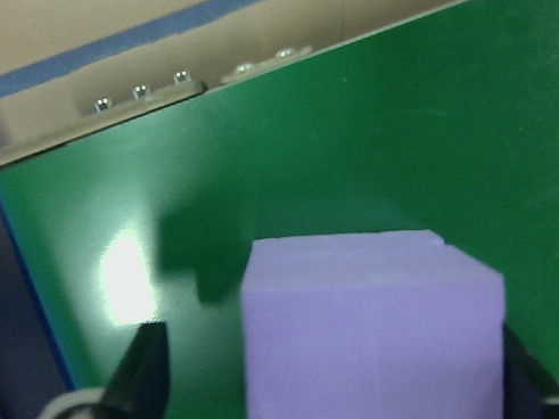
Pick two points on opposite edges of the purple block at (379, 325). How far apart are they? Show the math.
Real span ~ 6.1 cm
Opposite edges: (243, 325), (503, 325)
Apparent span = 503 - 243 = 260 px
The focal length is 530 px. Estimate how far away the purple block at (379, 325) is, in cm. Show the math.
Distance from the camera = focal length * real span / apparent span = 530 * 6.1 / 260 = 12.4 cm
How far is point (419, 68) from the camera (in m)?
0.17
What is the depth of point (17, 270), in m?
0.25
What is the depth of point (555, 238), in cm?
17.2
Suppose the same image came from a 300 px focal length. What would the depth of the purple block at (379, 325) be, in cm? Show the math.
Distance from the camera = focal length * real span / apparent span = 300 * 6.1 / 260 = 7.0 cm
